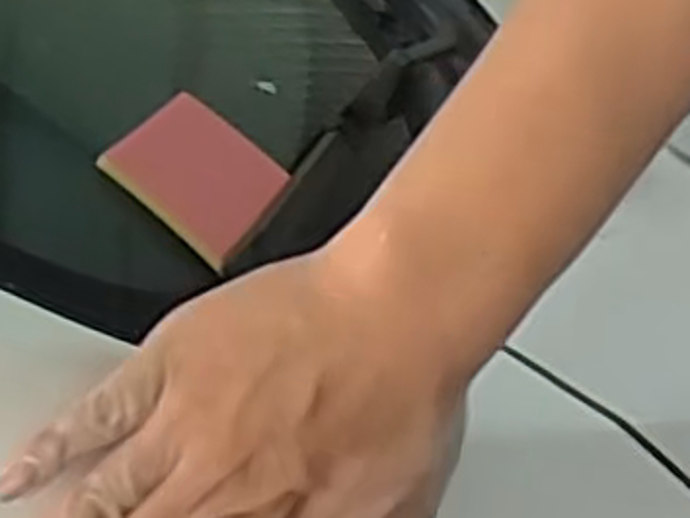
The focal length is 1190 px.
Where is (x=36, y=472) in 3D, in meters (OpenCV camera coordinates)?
(-0.098, 0.068, 0.376)

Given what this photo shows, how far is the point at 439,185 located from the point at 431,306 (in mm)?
38

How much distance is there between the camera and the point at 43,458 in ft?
1.234

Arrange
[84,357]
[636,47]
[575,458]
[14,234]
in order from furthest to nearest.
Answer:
1. [14,234]
2. [575,458]
3. [84,357]
4. [636,47]

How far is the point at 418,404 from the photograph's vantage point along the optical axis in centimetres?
38.5

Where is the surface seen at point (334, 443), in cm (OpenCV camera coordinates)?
(-0.4, 5.8, 38.2)

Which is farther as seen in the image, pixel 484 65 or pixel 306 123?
pixel 306 123

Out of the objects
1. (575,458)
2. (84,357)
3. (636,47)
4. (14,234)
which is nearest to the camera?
(636,47)

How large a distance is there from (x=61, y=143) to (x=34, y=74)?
0.064m

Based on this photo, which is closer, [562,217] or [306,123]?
[562,217]

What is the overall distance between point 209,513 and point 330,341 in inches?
2.63

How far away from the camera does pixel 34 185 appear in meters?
0.915

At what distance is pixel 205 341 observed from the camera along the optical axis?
1.256ft

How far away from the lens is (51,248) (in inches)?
36.62

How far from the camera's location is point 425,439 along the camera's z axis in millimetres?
389

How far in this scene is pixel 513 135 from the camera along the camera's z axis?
14.43 inches

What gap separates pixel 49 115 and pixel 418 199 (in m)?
0.609

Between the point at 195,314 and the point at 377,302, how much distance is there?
0.060m

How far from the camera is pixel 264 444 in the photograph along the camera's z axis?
14.87 inches

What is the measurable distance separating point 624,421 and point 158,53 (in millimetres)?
629

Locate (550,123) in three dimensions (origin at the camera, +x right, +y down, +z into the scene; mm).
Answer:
(61, -41, 365)

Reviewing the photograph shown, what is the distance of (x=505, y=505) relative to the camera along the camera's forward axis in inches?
18.50

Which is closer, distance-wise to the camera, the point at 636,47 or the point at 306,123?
the point at 636,47
